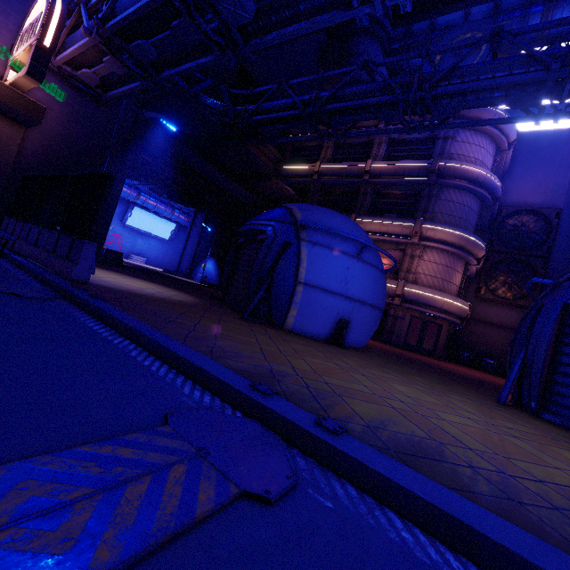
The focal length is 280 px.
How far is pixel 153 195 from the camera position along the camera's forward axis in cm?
3762

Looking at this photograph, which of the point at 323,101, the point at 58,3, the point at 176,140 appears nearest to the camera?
the point at 58,3

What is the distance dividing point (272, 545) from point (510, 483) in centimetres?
260

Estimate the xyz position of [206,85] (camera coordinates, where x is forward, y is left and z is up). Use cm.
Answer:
(1764, 488, 1238)

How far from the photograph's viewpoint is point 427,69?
2330 cm

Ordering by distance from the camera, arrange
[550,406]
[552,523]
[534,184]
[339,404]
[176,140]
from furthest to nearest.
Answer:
[534,184]
[176,140]
[550,406]
[339,404]
[552,523]

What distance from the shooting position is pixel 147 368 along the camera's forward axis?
310cm

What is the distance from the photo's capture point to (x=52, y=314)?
4016 millimetres

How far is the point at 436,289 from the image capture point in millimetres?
20500

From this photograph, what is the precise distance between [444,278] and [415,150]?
1066 centimetres

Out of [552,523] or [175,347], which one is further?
[175,347]

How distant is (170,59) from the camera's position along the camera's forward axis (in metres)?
11.3

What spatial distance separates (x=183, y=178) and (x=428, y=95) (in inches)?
793

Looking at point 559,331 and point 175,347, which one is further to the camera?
point 559,331

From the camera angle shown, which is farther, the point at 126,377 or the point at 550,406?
the point at 550,406

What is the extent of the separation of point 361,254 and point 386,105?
852 cm

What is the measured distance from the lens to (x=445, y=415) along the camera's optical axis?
4.54 m

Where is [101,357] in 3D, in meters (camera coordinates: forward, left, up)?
(3.02, 1.95, -0.77)

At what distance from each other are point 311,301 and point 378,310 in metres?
3.21

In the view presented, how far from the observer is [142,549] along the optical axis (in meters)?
1.14

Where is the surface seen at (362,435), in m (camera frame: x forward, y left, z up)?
(2.75, -0.75, -1.45)

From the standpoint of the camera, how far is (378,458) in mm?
2283

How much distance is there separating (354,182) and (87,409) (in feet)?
84.0
